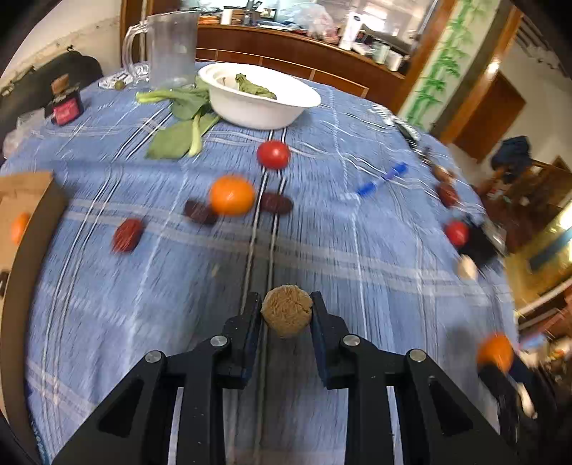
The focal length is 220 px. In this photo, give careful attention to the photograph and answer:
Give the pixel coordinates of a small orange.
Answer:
[18, 227]

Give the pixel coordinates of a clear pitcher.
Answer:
[171,47]

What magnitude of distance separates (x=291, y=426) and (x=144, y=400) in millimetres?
100

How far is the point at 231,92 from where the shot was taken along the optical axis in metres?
0.172

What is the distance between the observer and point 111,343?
3.83 inches

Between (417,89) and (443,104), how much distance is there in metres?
0.140

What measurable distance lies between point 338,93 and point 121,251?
1.516 ft

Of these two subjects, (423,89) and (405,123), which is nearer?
(405,123)

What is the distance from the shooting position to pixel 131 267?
12.7cm

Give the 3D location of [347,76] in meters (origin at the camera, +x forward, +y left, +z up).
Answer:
(0.598, -0.221, 0.584)

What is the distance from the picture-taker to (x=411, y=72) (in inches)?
19.86

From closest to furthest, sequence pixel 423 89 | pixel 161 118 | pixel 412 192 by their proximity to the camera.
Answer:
1. pixel 161 118
2. pixel 412 192
3. pixel 423 89

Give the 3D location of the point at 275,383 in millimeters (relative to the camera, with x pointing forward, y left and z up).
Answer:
(115, 6, -88)

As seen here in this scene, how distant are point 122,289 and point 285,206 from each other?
0.457 ft

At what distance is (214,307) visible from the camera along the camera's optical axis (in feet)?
0.429

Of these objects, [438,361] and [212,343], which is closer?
[212,343]

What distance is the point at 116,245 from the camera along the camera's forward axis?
0.121m

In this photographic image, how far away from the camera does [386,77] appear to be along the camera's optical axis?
1.815 ft

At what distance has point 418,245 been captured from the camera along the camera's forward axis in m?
0.202

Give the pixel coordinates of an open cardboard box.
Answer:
(25, 193)
